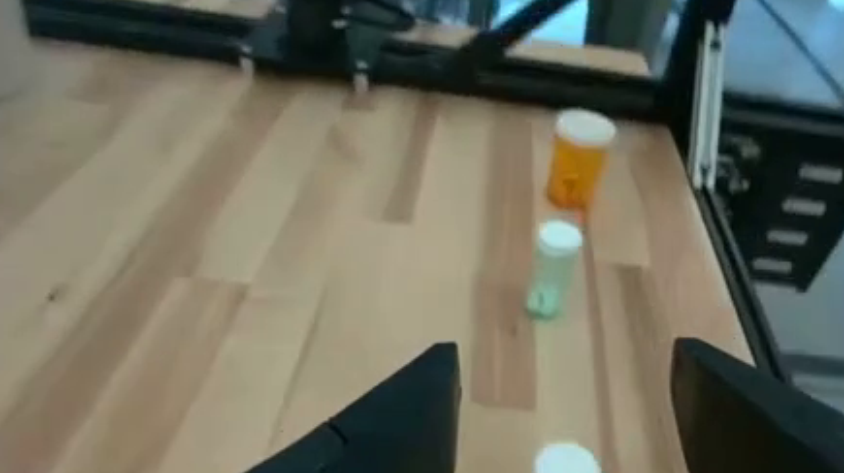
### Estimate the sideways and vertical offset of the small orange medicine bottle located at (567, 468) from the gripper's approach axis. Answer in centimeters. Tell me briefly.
You'd move 1.4 cm right and 10.8 cm down.

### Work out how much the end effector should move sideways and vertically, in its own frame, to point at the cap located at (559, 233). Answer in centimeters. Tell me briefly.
Move the gripper 2.0 cm right and 5.6 cm down.

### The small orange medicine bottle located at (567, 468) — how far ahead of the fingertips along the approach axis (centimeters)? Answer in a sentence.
In the gripper's forward direction, the gap from the tips to the small orange medicine bottle located at (567, 468) measures 11.1 cm.

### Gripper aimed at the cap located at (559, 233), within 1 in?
no

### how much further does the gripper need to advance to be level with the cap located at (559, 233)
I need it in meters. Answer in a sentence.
Counting only the direction the gripper points, the cap located at (559, 233) is ahead of the jaw tips by 0.256 m.

